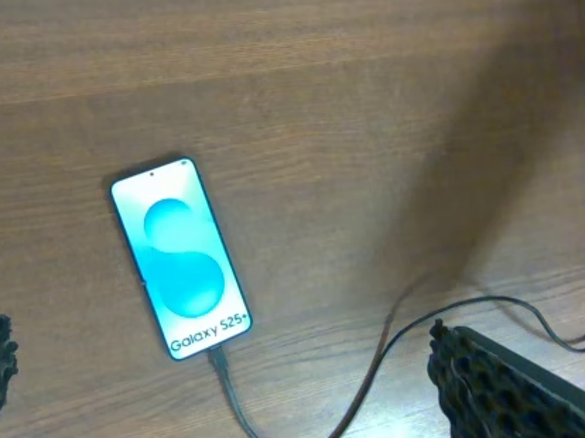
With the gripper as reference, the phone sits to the left.
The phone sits 15.1 inches from the camera.
